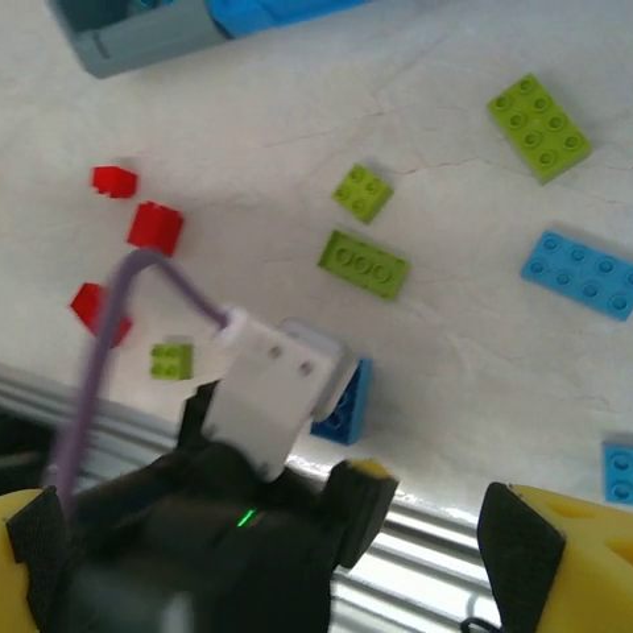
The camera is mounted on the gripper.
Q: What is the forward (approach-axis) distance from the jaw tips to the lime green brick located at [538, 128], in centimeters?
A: 27.6 cm
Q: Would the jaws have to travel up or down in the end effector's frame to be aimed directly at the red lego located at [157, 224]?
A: down
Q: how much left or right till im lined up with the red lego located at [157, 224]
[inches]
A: 3.7 in left
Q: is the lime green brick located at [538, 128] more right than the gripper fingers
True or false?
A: true
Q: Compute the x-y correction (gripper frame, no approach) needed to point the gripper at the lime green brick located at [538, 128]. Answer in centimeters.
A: 17.2 cm right; 3.7 cm up
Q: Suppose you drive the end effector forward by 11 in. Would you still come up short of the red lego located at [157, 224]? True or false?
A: true
